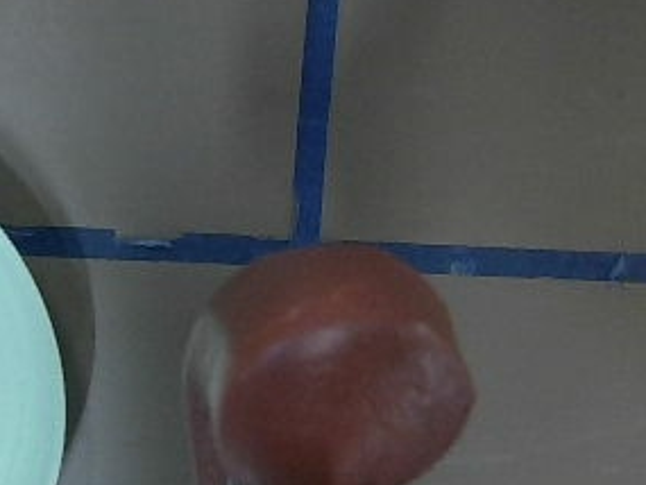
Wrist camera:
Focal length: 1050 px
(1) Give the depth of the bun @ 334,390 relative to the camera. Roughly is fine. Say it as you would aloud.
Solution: five inches
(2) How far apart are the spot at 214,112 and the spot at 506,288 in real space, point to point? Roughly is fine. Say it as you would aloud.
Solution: five inches
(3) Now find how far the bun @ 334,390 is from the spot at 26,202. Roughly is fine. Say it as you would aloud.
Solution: nine inches
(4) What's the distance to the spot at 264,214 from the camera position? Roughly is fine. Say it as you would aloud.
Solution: fourteen inches
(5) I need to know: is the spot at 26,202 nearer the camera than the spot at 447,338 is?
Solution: no
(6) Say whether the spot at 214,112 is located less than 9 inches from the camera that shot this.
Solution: no
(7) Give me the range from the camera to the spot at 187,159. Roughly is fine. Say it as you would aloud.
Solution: thirteen inches
